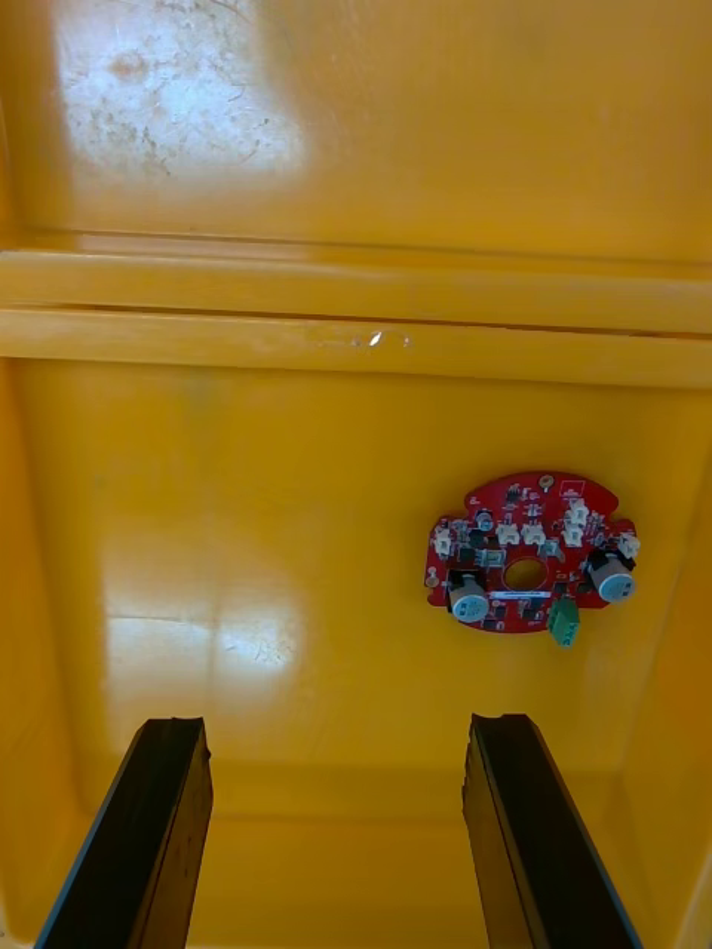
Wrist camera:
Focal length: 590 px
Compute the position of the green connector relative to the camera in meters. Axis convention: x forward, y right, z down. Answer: (0.267, 0.102, 0.072)
